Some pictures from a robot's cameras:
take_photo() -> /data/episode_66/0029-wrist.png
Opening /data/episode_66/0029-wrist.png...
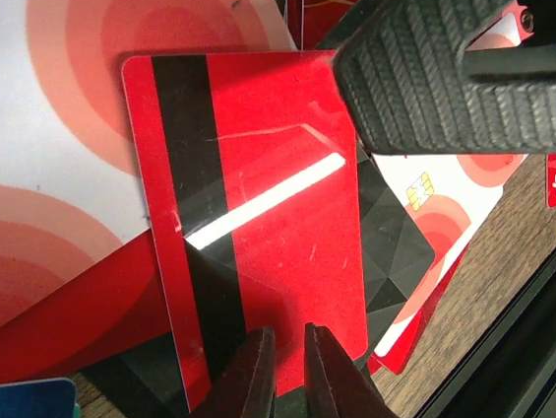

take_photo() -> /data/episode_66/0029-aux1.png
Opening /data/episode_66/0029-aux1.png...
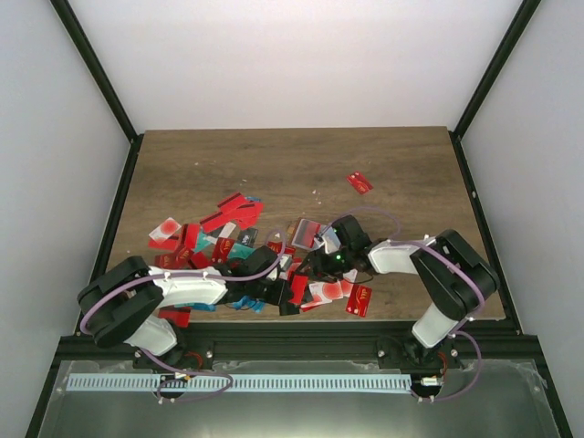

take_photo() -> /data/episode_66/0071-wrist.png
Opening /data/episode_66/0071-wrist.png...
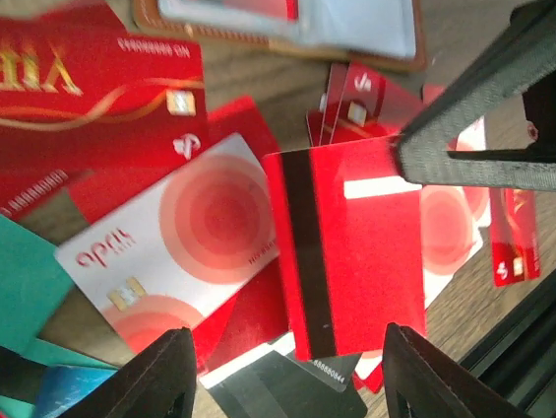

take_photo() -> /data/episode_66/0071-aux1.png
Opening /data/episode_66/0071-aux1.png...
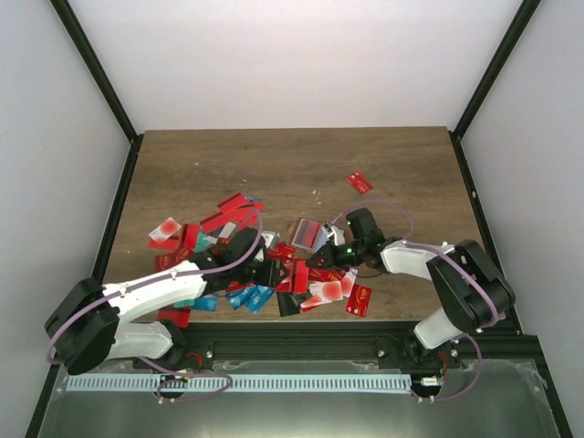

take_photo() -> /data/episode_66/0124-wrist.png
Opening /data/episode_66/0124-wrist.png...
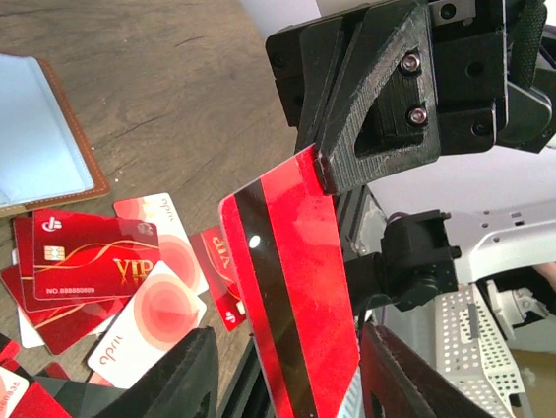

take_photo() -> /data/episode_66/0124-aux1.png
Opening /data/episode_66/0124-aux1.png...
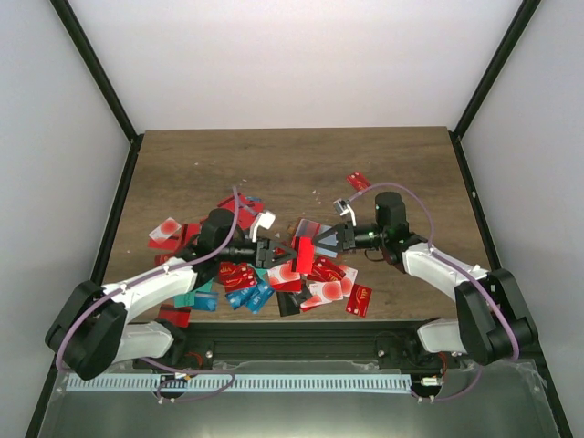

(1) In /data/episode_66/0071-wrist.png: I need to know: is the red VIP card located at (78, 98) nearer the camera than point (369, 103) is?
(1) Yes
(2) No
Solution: 1
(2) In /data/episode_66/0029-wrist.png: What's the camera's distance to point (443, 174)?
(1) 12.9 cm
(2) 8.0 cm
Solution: 1
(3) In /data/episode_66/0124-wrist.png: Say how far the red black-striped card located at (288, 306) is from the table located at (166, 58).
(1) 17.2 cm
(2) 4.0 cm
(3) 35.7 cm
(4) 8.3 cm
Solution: 3
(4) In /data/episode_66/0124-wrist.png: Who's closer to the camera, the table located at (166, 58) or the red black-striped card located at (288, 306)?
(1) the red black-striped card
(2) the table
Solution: 1
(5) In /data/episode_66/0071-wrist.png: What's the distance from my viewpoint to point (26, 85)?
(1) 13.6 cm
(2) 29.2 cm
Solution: 1
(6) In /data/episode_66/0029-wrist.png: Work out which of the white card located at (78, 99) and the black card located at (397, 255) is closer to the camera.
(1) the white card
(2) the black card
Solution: 1
